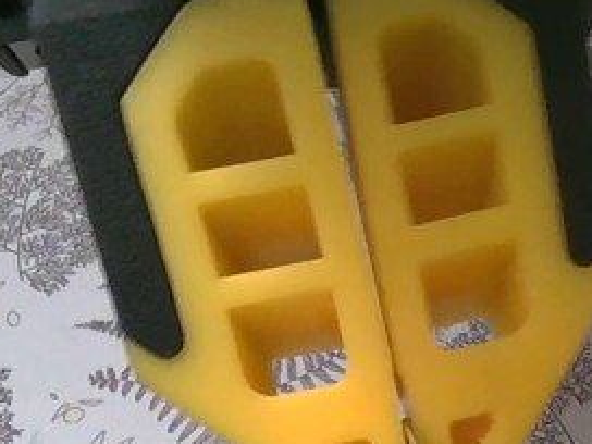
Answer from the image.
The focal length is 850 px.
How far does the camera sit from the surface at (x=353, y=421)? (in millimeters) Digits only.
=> 87
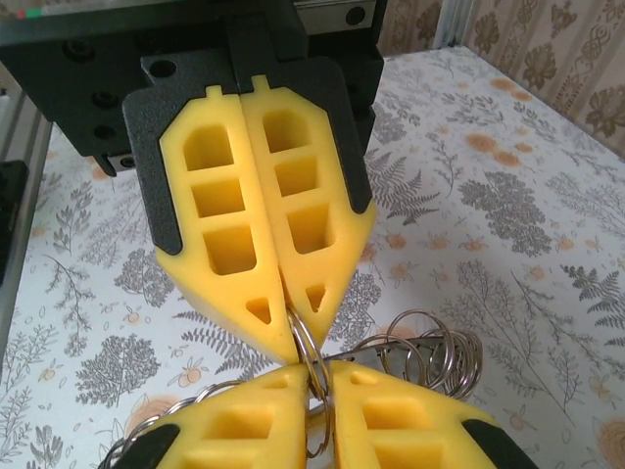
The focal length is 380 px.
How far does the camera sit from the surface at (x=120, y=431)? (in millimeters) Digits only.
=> 274
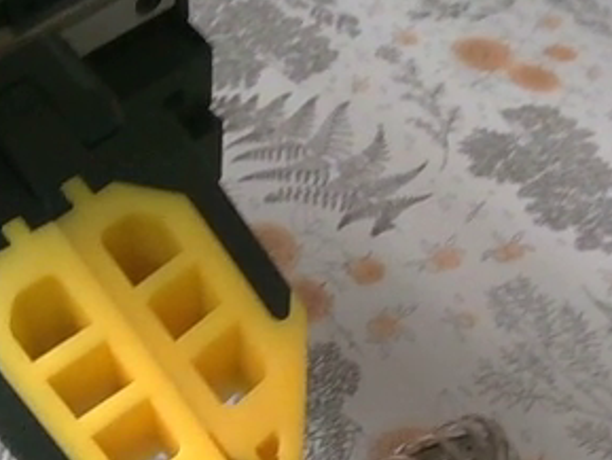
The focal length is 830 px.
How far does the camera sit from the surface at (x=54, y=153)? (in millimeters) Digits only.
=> 132
